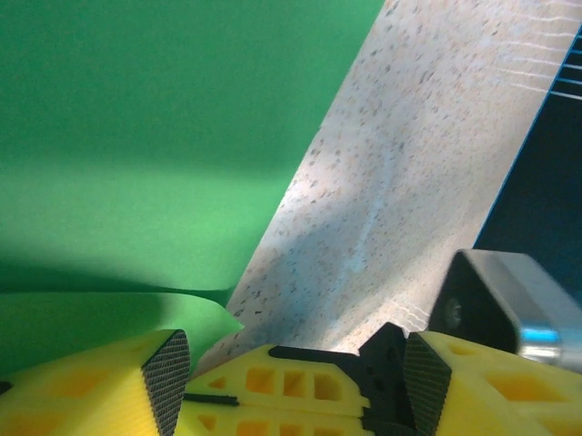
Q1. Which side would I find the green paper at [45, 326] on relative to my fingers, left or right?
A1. left

